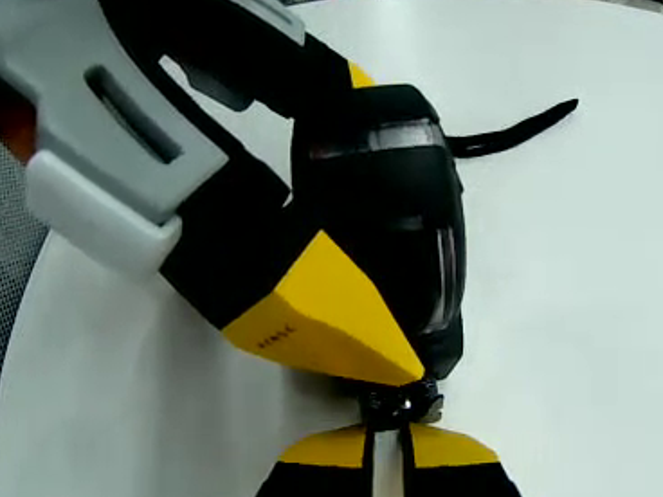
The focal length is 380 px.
the spot at pixel [78, 272] minus the spot at pixel [429, 418] depth ... 8.4 cm
the spot at pixel [427, 427] minus the spot at pixel [368, 287] depth ... 2.3 cm
the spot at pixel [611, 56] minus the spot at pixel [546, 272] depth ... 12.1 cm
the spot at pixel [435, 398] observed depth ... 11.4 cm
